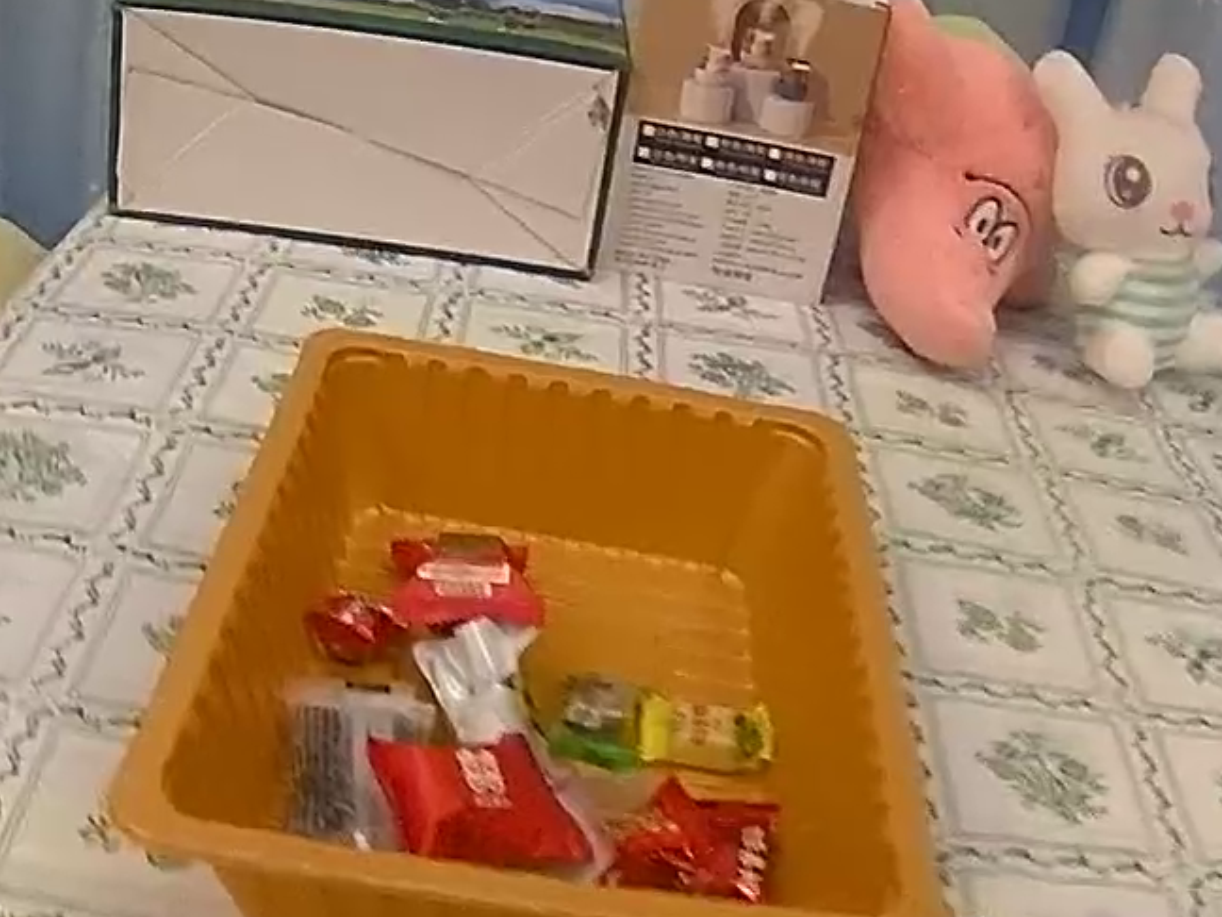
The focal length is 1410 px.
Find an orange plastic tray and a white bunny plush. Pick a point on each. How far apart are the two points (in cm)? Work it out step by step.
Orange plastic tray: pixel (704, 555), depth ≈ 56.8 cm
White bunny plush: pixel (1134, 170), depth ≈ 70.4 cm
Gap across the image ≈ 35.6 cm
Depth gap = 70.4 − 56.8 = 13.6 cm
Distance = √(gap across the image² + depth gap²) = √(35.6² + 13.6²) = 38.1 cm
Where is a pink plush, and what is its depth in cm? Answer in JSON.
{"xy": [957, 163], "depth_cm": 74.8}
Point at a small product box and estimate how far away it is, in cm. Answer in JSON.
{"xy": [285, 85], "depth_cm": 71.7}
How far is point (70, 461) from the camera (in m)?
0.569
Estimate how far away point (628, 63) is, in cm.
71.1
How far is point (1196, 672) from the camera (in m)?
0.557
